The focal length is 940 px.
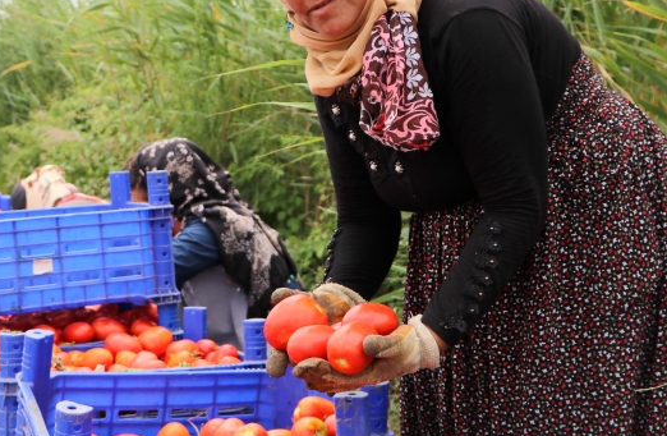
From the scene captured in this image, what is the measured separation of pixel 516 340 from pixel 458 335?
0.64 feet

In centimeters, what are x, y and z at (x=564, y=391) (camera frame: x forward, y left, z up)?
(174, -41, -31)

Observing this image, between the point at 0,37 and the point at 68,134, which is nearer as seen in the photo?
the point at 68,134

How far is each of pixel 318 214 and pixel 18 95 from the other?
21.4ft

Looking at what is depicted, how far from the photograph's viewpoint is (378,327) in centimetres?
165

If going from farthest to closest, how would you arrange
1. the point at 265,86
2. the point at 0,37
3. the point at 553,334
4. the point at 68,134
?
the point at 0,37 → the point at 68,134 → the point at 265,86 → the point at 553,334

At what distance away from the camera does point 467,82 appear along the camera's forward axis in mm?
1563

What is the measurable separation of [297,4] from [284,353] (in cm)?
66

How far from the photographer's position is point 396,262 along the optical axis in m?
3.58

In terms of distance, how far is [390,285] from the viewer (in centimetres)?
383

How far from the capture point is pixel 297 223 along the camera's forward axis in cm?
484

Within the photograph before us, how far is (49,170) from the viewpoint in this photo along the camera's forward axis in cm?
494

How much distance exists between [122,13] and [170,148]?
1.56 m

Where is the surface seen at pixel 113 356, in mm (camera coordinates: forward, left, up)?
(3072, 721, -451)

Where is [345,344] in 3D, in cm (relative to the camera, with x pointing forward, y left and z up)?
(159, -2, -21)

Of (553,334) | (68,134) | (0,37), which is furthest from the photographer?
(0,37)

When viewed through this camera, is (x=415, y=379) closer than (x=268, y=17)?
Yes

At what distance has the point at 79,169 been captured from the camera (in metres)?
6.26

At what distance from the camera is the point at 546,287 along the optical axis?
5.69ft

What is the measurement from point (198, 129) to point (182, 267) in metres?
1.39

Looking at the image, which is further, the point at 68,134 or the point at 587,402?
the point at 68,134

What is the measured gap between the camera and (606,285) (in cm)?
172

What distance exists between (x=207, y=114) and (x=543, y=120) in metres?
3.43
